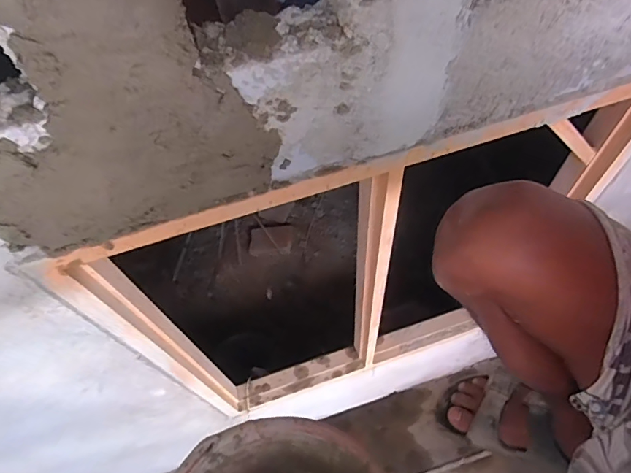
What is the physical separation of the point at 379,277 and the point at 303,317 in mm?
1675

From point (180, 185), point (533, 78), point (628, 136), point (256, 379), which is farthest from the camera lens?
point (256, 379)

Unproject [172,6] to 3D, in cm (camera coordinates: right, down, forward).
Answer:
(-13.2, -21.2, 42.5)

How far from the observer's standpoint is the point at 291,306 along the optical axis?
276.5cm

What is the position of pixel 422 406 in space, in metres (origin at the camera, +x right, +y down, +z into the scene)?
(0.157, 0.250, 0.640)

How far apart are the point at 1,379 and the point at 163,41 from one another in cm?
83.0

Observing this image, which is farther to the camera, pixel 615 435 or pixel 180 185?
pixel 180 185

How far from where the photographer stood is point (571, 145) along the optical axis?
965 mm

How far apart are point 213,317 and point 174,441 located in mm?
1026

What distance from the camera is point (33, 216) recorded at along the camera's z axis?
57.2 centimetres

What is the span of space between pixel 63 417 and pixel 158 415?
29.5 centimetres

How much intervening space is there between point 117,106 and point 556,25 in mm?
569

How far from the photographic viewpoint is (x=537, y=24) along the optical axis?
591mm

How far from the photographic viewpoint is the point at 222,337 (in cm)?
267.9

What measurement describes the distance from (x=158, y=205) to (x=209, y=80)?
20.1 centimetres

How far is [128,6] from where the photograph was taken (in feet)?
1.325

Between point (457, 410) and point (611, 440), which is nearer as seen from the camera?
point (611, 440)

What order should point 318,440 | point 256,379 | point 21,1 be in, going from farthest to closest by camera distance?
point 256,379
point 318,440
point 21,1

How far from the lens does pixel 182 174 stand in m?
0.592

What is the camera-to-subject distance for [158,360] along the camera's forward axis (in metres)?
1.071

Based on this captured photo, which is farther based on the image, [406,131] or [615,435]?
[406,131]

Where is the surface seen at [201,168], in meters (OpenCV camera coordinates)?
(-0.150, -0.089, 0.596)

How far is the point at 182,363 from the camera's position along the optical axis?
3.820 feet
